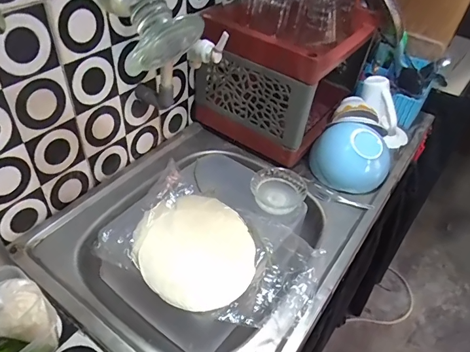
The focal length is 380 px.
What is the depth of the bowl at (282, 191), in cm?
76.2
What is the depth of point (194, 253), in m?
0.637
